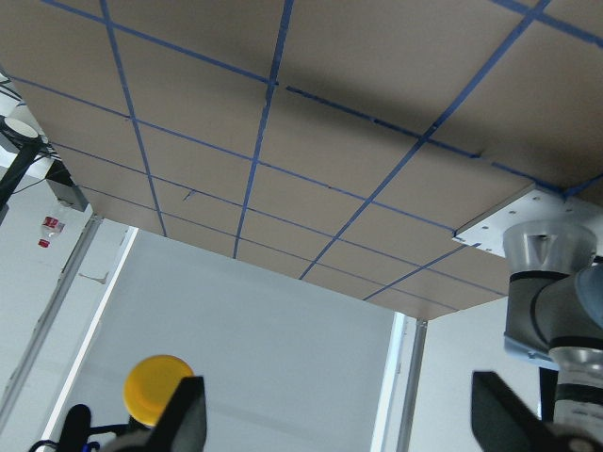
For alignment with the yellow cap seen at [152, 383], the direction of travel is left.
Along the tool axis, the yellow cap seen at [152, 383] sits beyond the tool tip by 18.4 cm.
